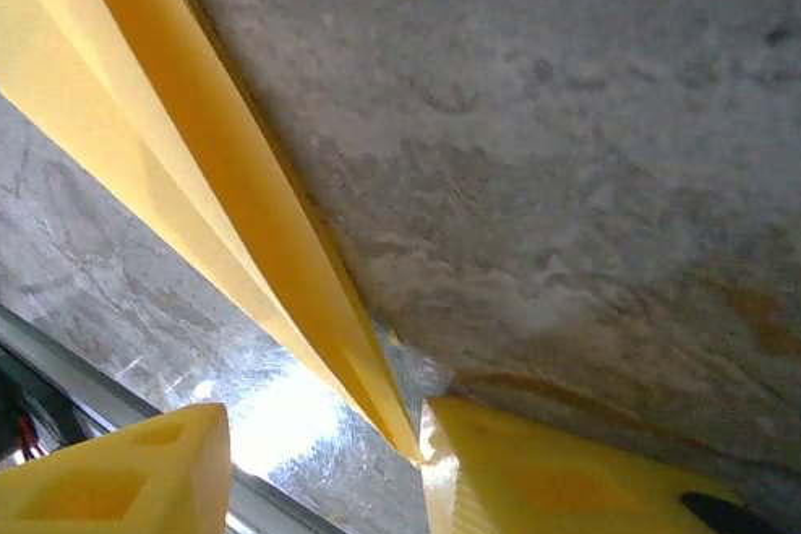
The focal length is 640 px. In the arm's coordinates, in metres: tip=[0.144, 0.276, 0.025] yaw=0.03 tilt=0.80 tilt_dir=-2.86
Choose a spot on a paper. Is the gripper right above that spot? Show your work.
Paper: pixel (127, 78)
Where the gripper would land: (352, 408)
Gap right in the picture ≈ -0.045 m
Gap up in the picture ≈ 0.041 m
Picture right, in the arm's axes = (cos(yaw), sin(yaw)) = (cos(0.03), sin(0.03)) = (1.000, 0.030)
Picture up, in the arm's axes = (-sin(yaw), cos(yaw)) = (-0.030, 1.000)
Move = gap right × picture right + gap up × picture up = -0.045 × (1.000, 0.030) + 0.041 × (-0.030, 1.000) = (-0.046, 0.040) m
Goal = tip + move = (0.144, 0.276) + (-0.046, 0.040) = (0.098, 0.316) m
Length of the move = √((-0.046)² + 0.040²) = 0.061 m
Lined up (within 0.02 m)? 0.061 ≥ 0.02, so no
